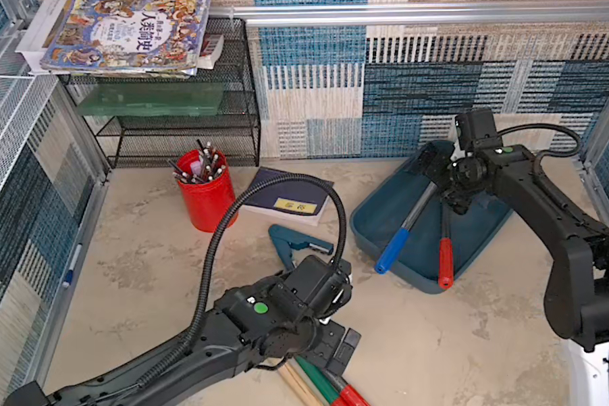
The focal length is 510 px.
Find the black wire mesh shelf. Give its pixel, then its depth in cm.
(235, 126), 118.2 cm
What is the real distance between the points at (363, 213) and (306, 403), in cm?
39.3
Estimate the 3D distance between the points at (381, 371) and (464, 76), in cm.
64.5
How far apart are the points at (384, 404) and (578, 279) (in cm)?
41.6
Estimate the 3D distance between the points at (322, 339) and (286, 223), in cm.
42.9
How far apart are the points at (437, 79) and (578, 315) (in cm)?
66.0
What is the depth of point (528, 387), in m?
0.89
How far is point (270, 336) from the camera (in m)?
0.55
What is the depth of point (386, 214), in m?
1.11
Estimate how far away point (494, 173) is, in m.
0.75
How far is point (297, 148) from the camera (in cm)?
124.5
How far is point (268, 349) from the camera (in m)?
0.56
